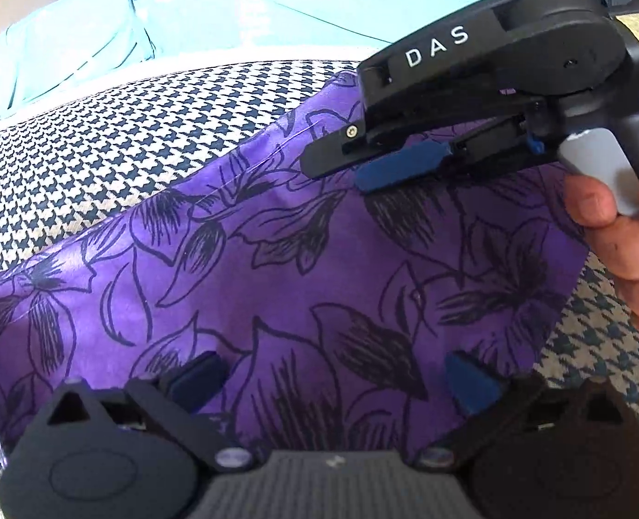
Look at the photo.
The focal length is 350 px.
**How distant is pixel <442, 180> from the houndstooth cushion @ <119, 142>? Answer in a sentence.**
It comes to 0.295 metres.

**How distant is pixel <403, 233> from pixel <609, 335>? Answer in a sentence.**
It comes to 0.153 metres.

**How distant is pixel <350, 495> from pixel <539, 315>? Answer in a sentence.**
It comes to 0.147 metres.

